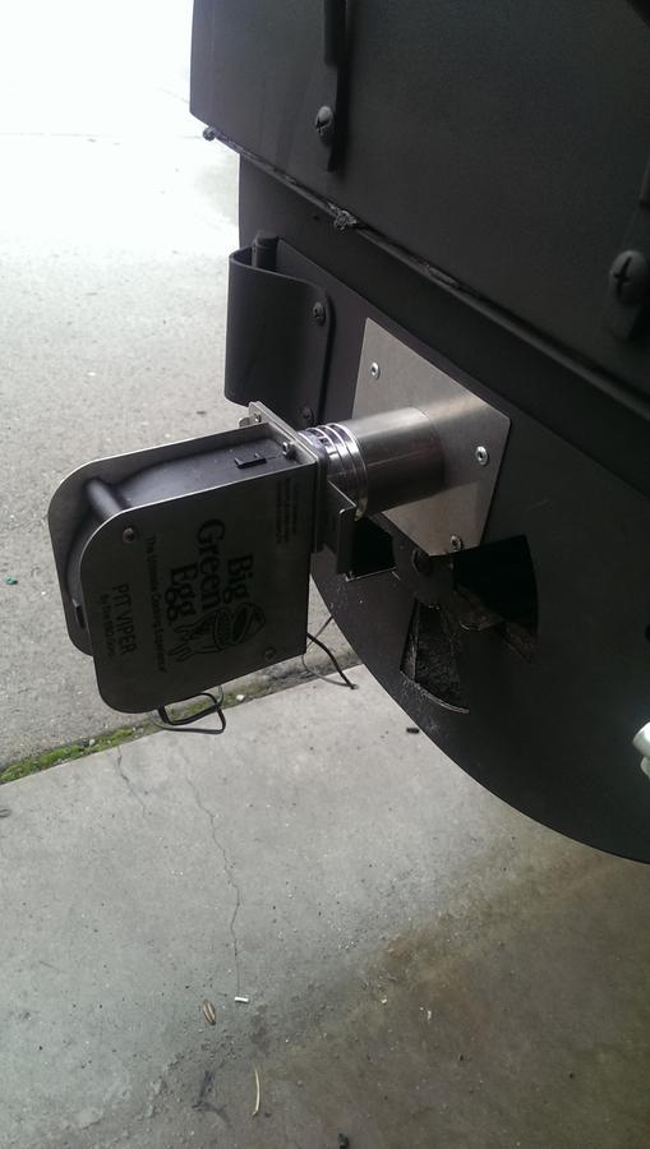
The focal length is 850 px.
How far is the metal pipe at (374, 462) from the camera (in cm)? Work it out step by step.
Edge pixels: (326, 474), (443, 448)
Physical size: about 4.8 cm
Apparent size = sqrt((443 - 326)^2 + (474 - 448)^2) = 120 px
Distance from the camera = focal length * physical size / apparent size = 850 * 4.8 / 120 = 34.0 cm
